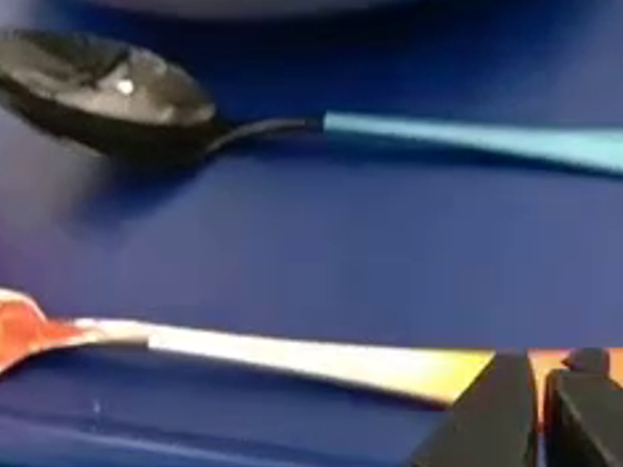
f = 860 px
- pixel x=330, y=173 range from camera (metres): 0.22
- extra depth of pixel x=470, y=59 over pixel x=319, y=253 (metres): 0.04
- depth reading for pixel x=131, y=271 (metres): 0.21
